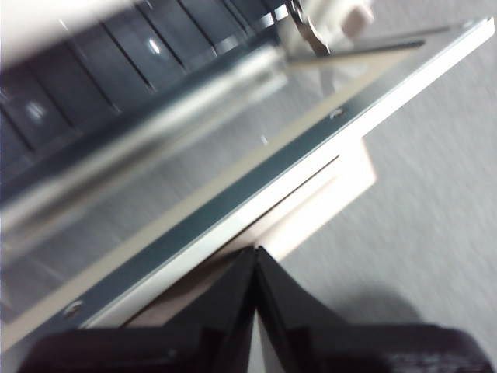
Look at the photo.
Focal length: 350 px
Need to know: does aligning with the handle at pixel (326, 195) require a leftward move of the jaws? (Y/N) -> N
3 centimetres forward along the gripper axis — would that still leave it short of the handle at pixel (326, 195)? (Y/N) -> Y
